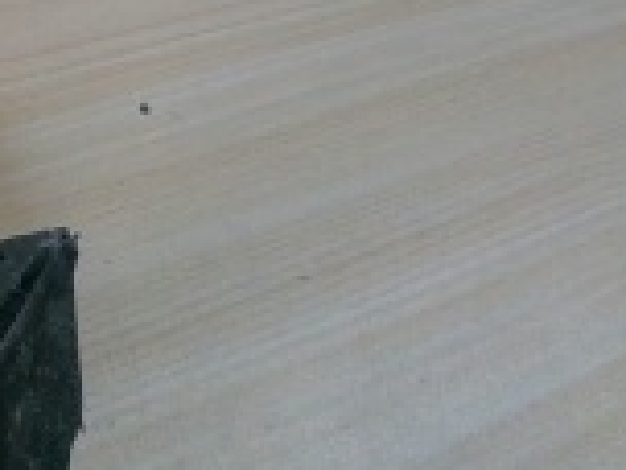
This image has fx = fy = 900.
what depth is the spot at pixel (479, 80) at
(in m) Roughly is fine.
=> Approximately 0.22 m.
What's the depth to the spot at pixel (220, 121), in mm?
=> Approximately 199 mm.
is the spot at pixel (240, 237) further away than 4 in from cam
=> Yes.
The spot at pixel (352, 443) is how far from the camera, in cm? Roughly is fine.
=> Approximately 15 cm.
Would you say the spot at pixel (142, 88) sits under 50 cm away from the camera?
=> Yes.
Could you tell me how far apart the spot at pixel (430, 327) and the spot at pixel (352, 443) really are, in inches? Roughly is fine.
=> Approximately 1 in.
